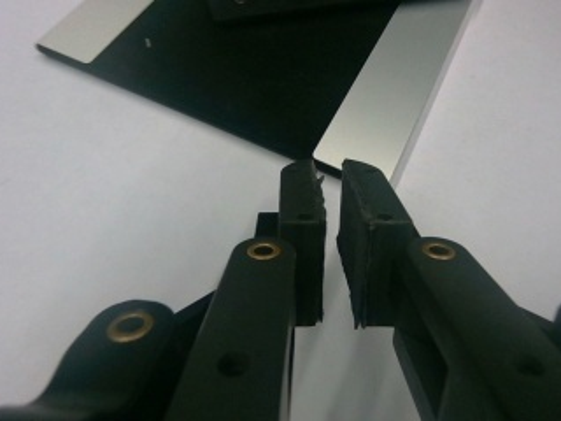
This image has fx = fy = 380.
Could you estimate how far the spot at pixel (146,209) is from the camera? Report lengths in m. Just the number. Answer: 0.136
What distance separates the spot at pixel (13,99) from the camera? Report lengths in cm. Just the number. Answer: 16.0
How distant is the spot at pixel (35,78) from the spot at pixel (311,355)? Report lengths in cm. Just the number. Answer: 15.9
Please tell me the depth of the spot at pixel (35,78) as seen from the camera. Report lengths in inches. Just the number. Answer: 6.5
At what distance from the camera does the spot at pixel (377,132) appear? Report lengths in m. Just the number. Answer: 0.148
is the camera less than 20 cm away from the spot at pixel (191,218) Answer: Yep
